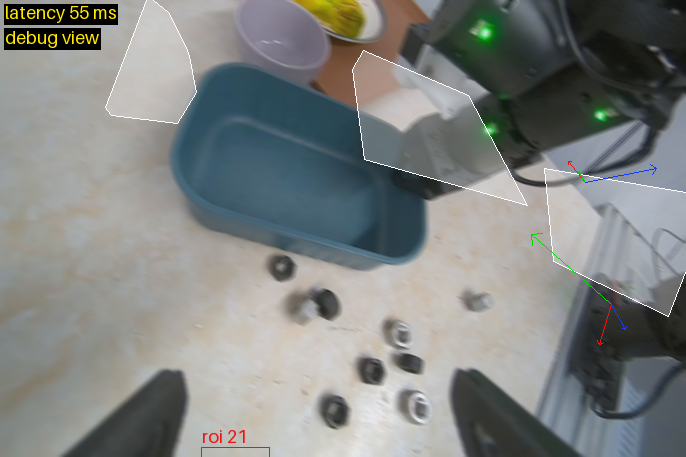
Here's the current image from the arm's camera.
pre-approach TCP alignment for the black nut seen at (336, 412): 2.3 centimetres to the right, 16.8 centimetres down
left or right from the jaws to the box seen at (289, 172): Left
